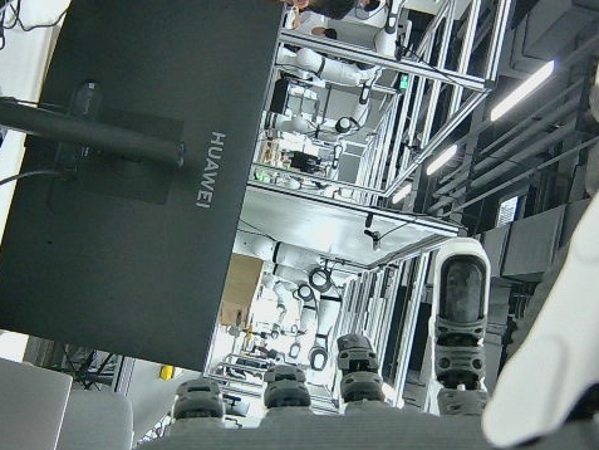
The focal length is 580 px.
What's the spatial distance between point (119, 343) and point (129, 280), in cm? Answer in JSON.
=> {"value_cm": 7.9}
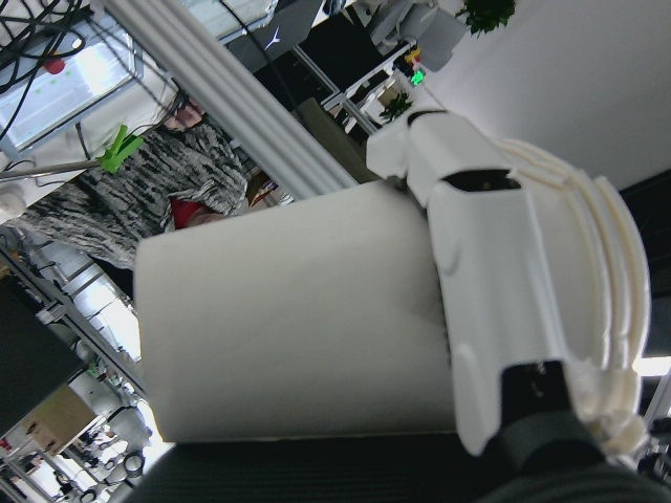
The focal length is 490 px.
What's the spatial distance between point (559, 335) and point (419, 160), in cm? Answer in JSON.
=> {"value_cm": 5.0}
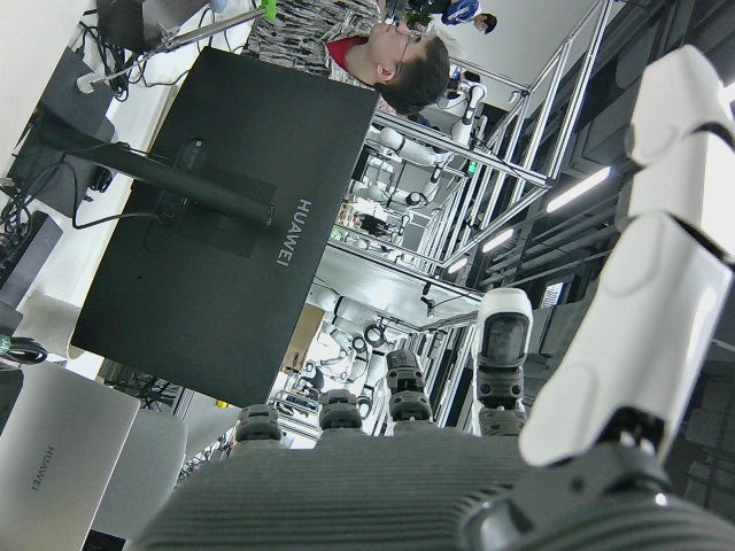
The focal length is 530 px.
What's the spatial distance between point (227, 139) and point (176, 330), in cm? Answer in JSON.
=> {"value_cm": 28.4}
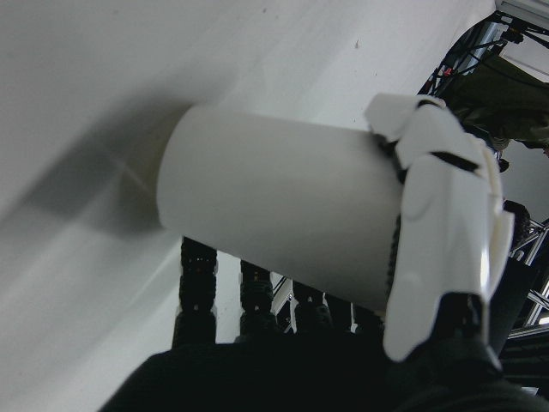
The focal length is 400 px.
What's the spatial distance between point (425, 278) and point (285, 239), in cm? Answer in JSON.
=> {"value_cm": 13.6}
